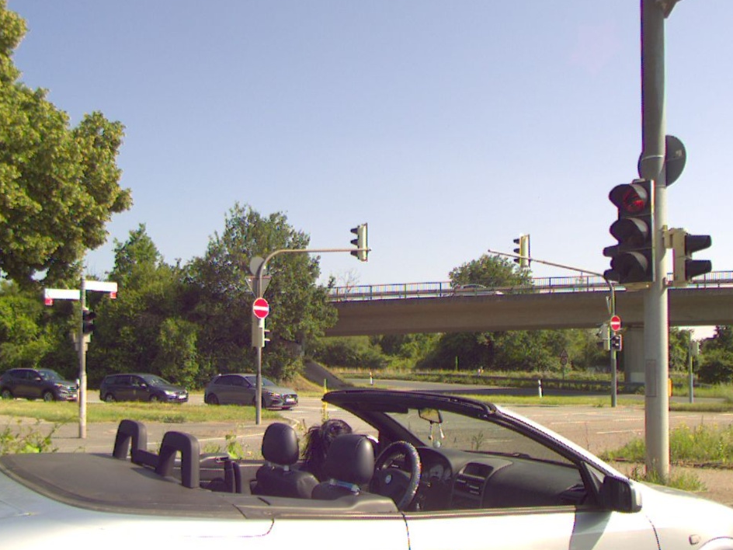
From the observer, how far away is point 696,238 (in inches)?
358

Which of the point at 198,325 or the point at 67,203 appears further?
the point at 198,325

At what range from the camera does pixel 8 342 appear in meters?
49.7

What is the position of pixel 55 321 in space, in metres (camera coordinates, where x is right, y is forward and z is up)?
(-22.44, 52.94, -3.12)

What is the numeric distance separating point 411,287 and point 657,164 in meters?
47.3

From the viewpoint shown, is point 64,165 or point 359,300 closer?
point 64,165

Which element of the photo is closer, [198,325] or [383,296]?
[198,325]

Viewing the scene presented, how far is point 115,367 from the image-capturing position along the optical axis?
48.4 m

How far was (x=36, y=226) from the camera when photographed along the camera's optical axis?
19.5 m

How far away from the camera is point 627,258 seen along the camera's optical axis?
912cm

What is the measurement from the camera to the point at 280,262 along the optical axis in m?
51.0

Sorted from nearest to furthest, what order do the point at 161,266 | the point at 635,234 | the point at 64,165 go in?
the point at 635,234 < the point at 64,165 < the point at 161,266

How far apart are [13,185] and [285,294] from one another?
1196 inches

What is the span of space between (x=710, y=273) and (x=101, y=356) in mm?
41391

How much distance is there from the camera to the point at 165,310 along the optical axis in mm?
48923

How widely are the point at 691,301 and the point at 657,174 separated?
170 ft

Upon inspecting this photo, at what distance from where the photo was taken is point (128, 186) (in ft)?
73.4

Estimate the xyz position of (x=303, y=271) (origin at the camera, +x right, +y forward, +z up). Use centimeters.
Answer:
(-423, 5017, 19)

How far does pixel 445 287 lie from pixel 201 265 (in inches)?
757

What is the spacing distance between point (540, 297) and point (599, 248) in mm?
47816

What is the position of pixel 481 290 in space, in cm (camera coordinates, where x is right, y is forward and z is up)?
(782, 5480, -115)

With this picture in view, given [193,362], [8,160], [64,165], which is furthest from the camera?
[193,362]

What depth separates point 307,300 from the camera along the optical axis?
48275 millimetres
